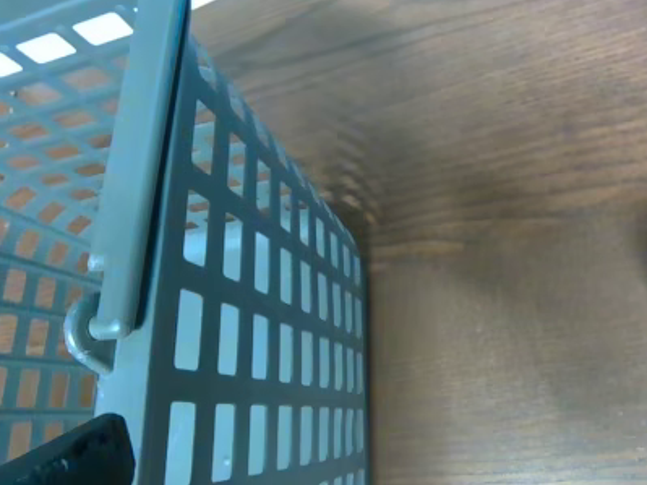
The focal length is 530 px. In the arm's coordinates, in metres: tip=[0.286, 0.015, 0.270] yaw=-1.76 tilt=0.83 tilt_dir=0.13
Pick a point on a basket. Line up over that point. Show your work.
Basket: pixel (117, 273)
Going straight down, the gripper lands at: (526, 437)
Offset right in the picture ≈ -0.071 m
Offset up in the picture ≈ 0.038 m
Picture right, in the arm's axes = (cos(yaw), sin(yaw)) = (cos(-1.76), sin(-1.76)) = (-0.188, -0.982)
Picture up, in the arm's axes = (-sin(yaw), cos(yaw)) = (0.982, -0.188)
Move = offset right × picture right + offset up × picture up = -0.071 × (-0.188, -0.982) + 0.038 × (0.982, -0.188) = (0.051, 0.063) m
Target = tip + move = (0.286, 0.015) + (0.051, 0.063) = (0.337, 0.078) m
Length of the move = √(0.051² + 0.063²) = 0.081 m
Lined up before the move (within 0.02 m)? 0.081 ≥ 0.02, so no
